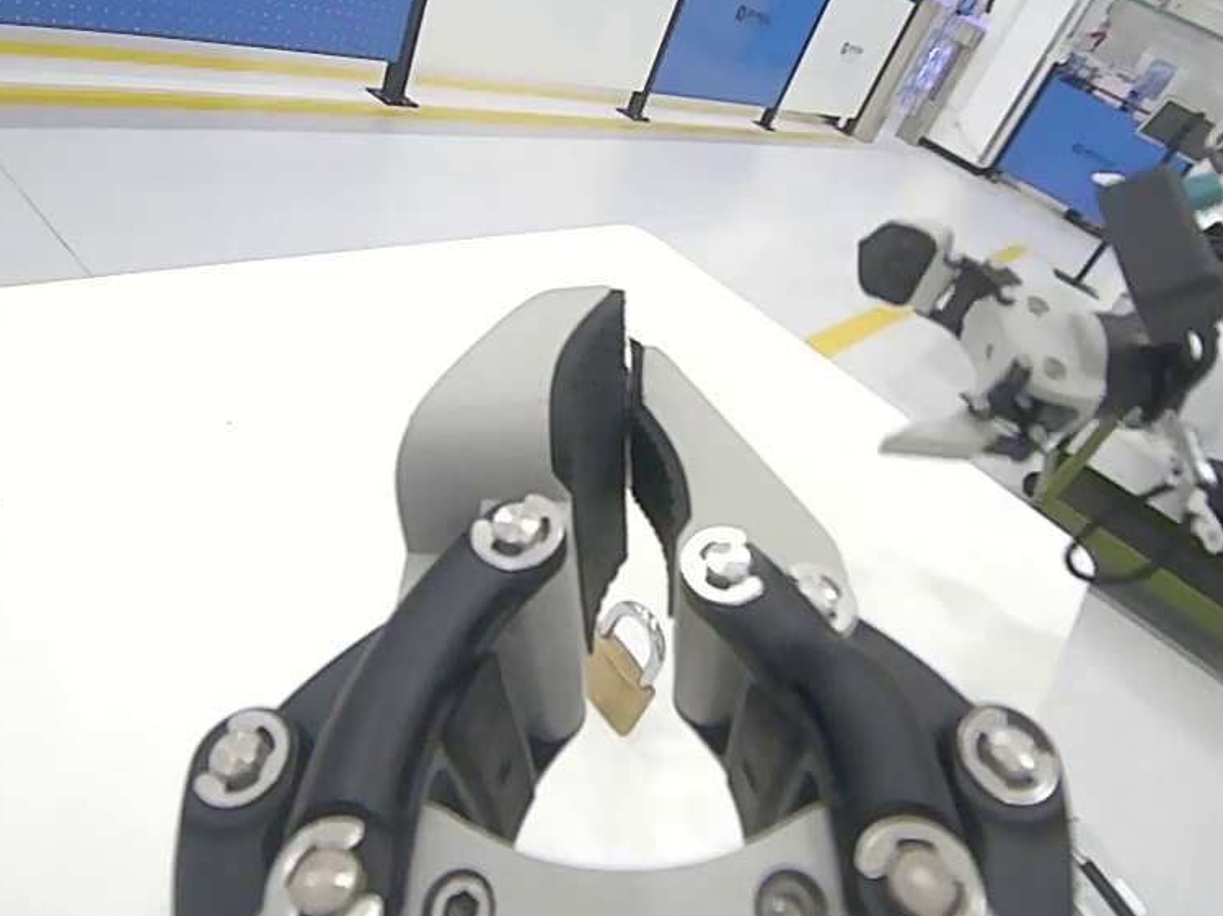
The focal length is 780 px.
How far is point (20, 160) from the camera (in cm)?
172.2
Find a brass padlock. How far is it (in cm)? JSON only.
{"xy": [617, 685], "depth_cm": 37.3}
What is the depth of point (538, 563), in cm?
10.2
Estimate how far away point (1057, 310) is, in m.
0.421
